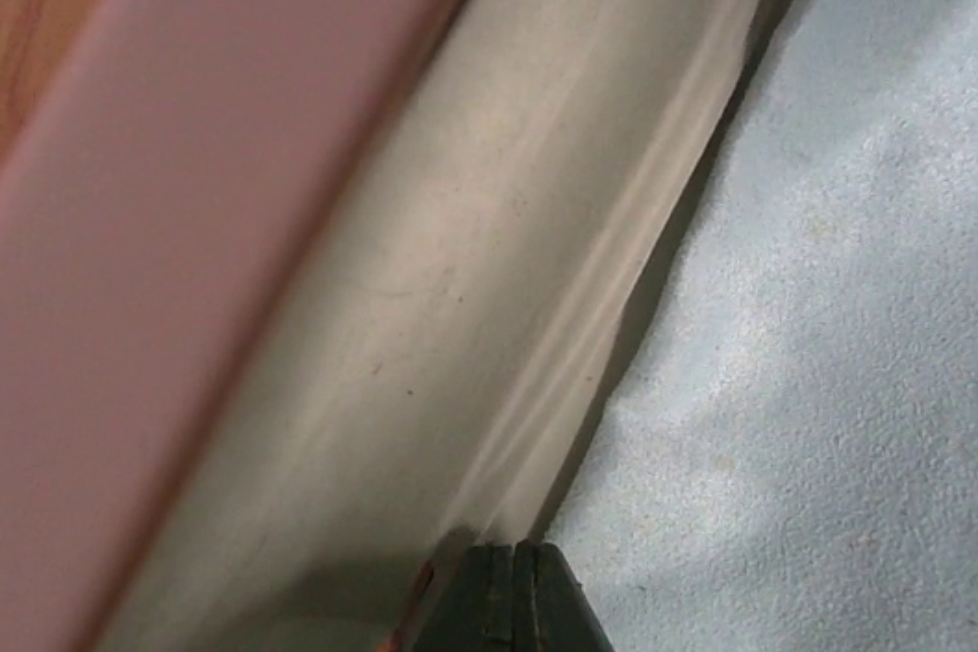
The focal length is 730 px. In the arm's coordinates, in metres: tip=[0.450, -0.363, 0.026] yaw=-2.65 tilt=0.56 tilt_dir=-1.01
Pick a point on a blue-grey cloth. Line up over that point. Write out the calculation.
Blue-grey cloth: pixel (827, 523)
Spot straight below the gripper: (511, 591)
Gap right in the image: about 0.041 m
Gap up in the image: about 0.009 m
Image right, in the arm's axes = (cos(yaw), sin(yaw)) = (cos(-2.65), sin(-2.65)) = (-0.882, -0.472)
Image up, in the arm's axes = (-sin(yaw), cos(yaw)) = (0.472, -0.882)
Move = gap right * image right + gap up * image up = 0.041 * (-0.882, -0.472) + 0.009 * (0.472, -0.882) = (-0.032, -0.027) m
Target = tip + move = (0.450, -0.363) + (-0.032, -0.027) = (0.418, -0.390) m
Length of the move = sqrt((-0.032)^2 + (-0.027)^2) = 0.042 m
Lined up before the move (within 0.02 m)? 0.042 >= 0.02, so no
